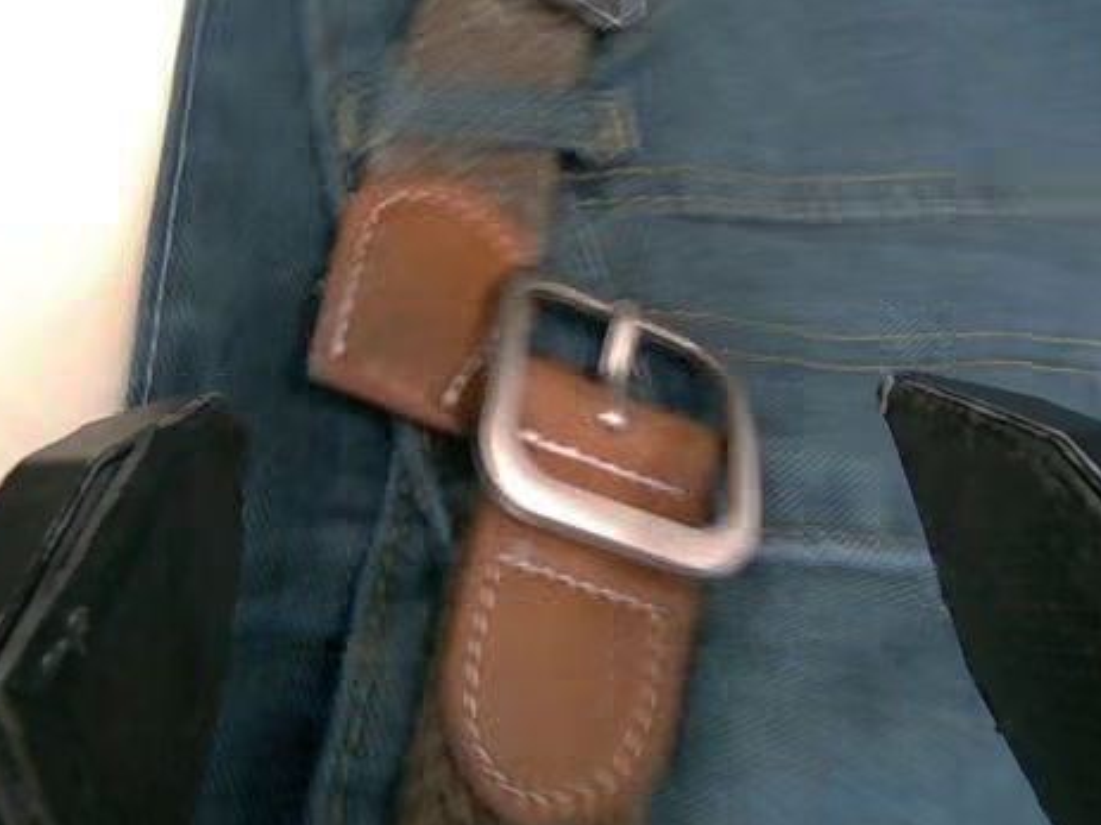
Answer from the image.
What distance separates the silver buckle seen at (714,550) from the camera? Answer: 11.8 centimeters
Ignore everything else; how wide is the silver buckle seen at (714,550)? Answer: 3.8 centimeters
